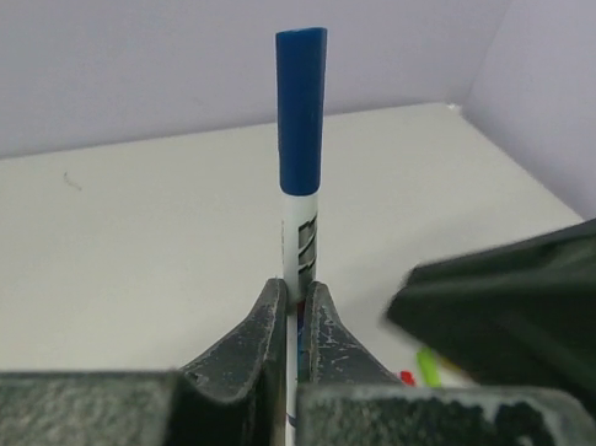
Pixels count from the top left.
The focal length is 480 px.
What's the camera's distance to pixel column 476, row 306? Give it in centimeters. Maybe 13.4cm.
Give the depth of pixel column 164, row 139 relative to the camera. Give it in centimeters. Looks like 63.0cm.
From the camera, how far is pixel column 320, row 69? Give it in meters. Maybe 0.111m.
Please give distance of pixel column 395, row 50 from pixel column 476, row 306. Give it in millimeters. Somewhere around 663mm.
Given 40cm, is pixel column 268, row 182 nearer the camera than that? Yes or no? No
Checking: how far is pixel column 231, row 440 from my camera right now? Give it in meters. About 0.047m.
